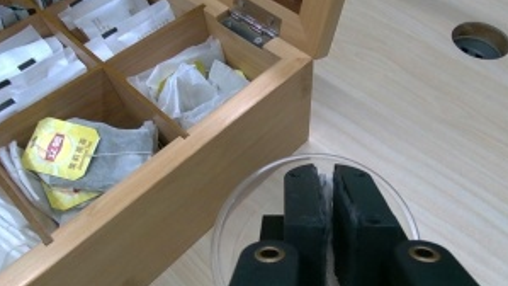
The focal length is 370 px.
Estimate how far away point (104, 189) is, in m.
0.181
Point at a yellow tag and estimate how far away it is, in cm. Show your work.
Pixel: (63, 142)
Endpoints: (29, 141), (90, 156)
Size in pixels = √((90 - 29)² + (156 - 141)²) = 63 px
True size ≈ 3.1 cm
Distance = focal length · true size / size in pixels = 370 · 3.1 / 63 = 18.2 cm
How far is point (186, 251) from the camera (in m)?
0.219
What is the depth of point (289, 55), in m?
0.200
